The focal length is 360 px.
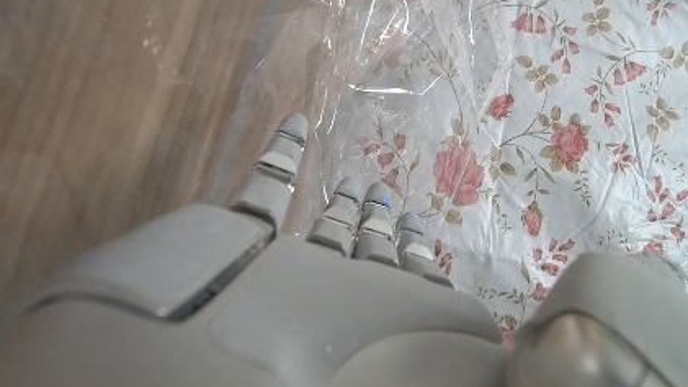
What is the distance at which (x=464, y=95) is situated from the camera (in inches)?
20.74

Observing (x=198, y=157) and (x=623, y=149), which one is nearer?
(x=198, y=157)

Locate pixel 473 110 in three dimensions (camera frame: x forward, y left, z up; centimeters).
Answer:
(52.6, -19.9, 11.9)

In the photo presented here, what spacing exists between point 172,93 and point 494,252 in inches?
17.77

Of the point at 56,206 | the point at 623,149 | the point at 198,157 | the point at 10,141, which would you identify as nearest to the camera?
the point at 10,141

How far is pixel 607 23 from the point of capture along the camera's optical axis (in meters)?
0.49

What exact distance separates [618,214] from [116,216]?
1.918ft

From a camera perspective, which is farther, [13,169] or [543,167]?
[543,167]

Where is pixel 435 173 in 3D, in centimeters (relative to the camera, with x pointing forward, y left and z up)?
(52.2, -13.8, 2.7)

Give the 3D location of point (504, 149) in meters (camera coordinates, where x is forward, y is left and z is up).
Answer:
(0.518, -0.246, 0.063)

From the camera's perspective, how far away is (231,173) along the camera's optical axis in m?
0.27

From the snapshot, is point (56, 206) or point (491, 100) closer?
point (56, 206)

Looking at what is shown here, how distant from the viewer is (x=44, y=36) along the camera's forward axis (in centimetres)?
13.3

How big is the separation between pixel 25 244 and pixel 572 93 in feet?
1.98

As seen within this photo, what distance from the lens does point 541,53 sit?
0.51 meters

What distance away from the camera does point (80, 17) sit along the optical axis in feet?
0.47

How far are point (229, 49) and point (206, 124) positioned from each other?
4.4 centimetres

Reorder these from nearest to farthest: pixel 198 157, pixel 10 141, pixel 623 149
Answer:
pixel 10 141 → pixel 198 157 → pixel 623 149

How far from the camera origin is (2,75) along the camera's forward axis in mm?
126

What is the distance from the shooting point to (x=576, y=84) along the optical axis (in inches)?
19.83

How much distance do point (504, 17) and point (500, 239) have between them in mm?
315

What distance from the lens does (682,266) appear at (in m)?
0.47

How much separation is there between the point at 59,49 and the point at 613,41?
2.126 feet
